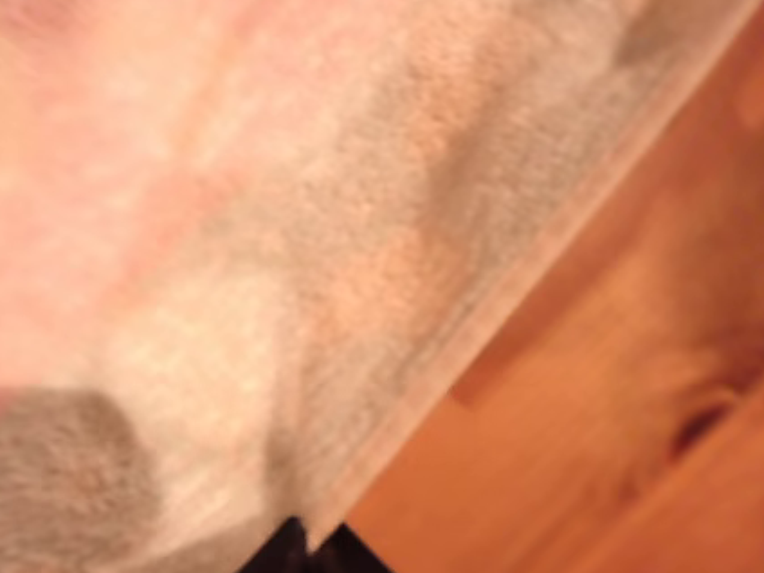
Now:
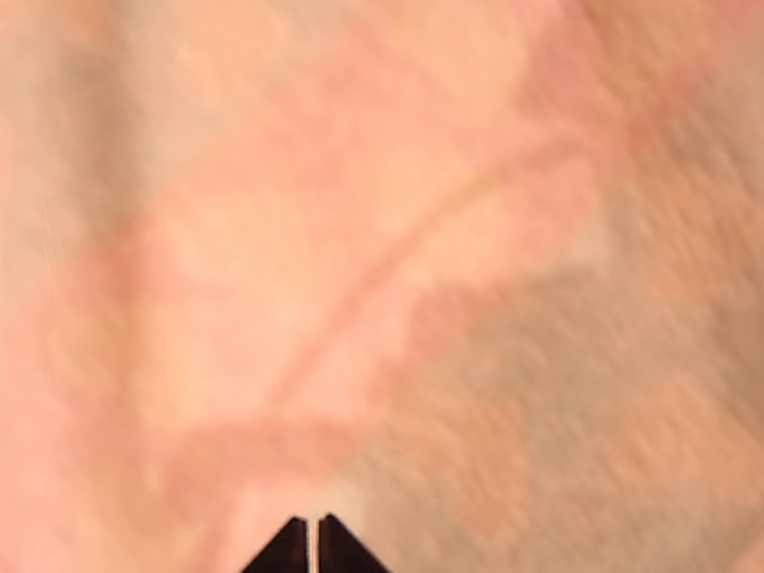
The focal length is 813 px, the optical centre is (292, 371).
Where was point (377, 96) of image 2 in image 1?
out of view
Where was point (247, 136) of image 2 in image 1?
out of view
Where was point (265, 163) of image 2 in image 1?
out of view
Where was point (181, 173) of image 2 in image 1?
out of view
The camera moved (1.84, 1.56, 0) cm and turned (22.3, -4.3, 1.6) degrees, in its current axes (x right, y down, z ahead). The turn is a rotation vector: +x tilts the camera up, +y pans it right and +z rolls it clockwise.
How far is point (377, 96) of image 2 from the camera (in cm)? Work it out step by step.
In image 1: out of view, so can't triangulate
Depth by eye ~ 20.3 cm
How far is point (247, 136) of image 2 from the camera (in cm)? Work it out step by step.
In image 1: out of view, so can't triangulate
Depth by eye ~ 20.2 cm
